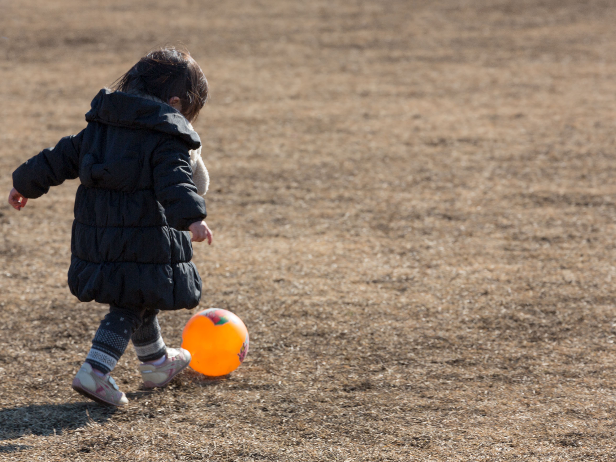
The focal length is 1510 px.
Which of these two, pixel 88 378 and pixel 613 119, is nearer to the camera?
pixel 88 378

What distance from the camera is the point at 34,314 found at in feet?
28.1

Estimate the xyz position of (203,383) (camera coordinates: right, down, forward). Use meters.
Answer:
(-0.50, 0.72, 7.20)

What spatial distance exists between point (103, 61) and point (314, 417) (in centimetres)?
1417

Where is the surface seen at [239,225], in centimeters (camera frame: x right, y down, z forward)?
(-52, -4, 1154)

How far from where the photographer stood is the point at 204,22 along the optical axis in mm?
23444

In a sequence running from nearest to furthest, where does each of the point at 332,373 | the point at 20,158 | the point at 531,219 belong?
1. the point at 332,373
2. the point at 531,219
3. the point at 20,158

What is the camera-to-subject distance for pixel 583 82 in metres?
18.7

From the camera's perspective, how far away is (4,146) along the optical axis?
1469cm

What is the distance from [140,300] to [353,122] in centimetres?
1024

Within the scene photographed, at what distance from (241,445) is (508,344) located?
7.94ft

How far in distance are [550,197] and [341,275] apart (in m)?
3.28

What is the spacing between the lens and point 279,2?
83.5 ft

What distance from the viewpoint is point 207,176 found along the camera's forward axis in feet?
21.9

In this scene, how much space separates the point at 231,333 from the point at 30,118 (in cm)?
947

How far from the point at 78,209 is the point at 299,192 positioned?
21.3 ft

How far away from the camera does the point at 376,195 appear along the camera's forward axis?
1275cm

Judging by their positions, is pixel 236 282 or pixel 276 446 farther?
pixel 236 282

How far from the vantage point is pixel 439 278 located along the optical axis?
32.0 ft

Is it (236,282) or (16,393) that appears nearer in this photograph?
(16,393)

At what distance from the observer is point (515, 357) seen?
25.5ft

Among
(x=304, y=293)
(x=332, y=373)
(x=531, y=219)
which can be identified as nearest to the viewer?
(x=332, y=373)

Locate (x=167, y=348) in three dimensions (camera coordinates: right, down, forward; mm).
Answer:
(-656, 547, 7048)
